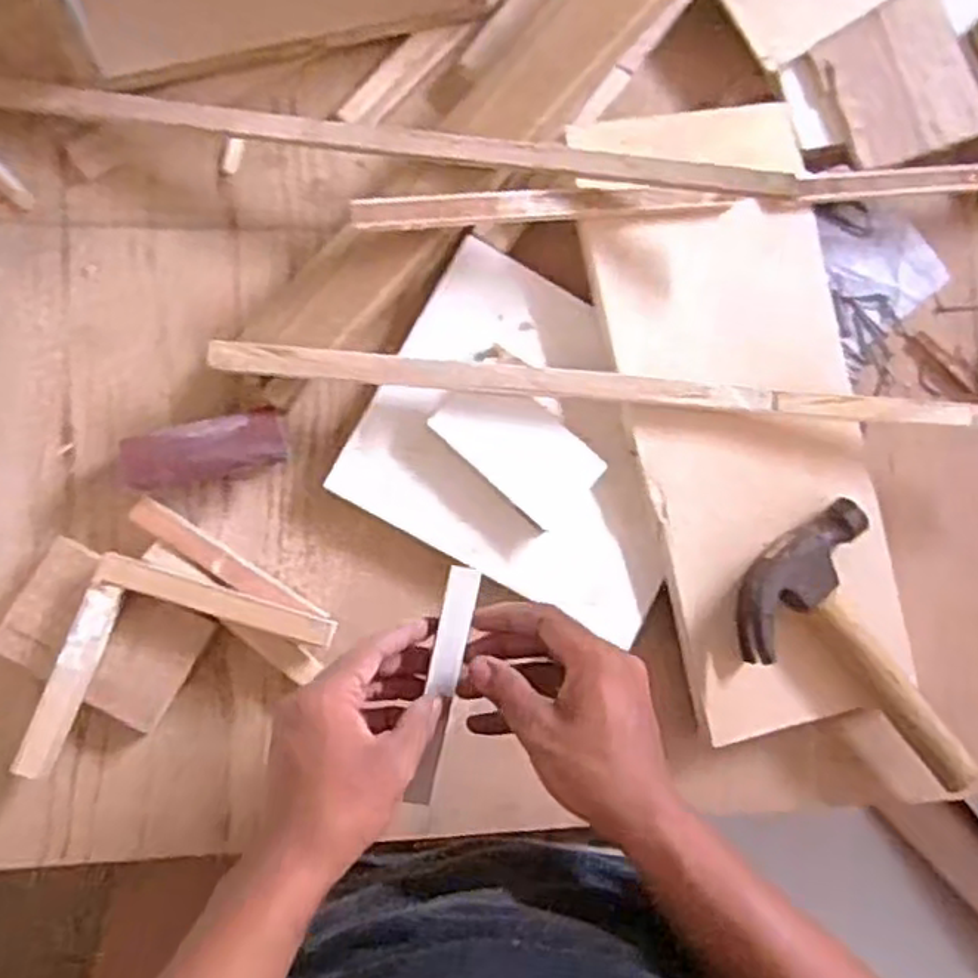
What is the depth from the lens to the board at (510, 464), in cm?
61.5
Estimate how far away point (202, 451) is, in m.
0.583
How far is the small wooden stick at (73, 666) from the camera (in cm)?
56.3
